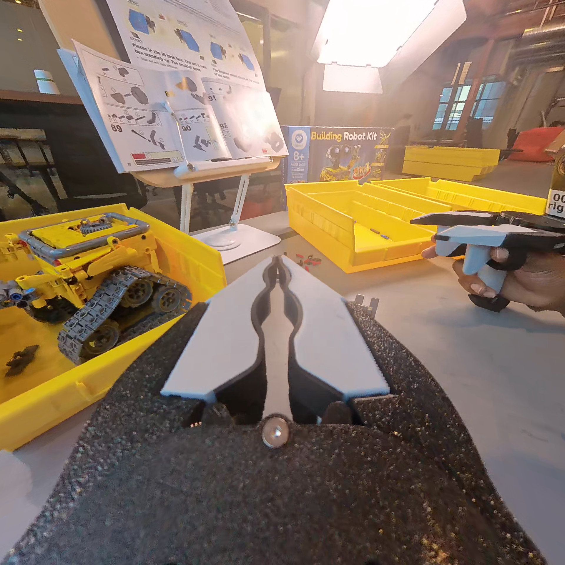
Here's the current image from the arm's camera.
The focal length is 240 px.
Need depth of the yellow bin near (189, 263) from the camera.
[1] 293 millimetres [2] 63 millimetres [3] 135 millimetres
[1]
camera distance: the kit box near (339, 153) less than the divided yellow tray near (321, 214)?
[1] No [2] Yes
[1]
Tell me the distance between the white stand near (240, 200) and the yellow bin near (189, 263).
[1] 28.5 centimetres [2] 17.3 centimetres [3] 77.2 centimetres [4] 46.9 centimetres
[1]
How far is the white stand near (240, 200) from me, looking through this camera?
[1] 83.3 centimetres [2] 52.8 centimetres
[2]
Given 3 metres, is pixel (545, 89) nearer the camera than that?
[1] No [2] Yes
[1]
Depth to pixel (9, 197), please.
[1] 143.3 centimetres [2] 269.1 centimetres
[2]
